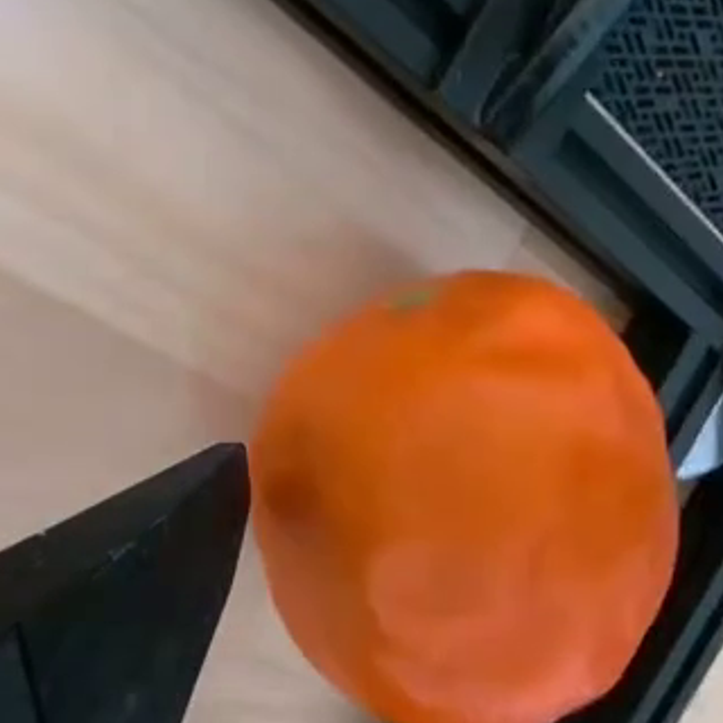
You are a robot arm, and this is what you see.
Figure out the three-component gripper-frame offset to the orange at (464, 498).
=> 0.6 centimetres to the left, 0.2 centimetres down, 0.5 centimetres back
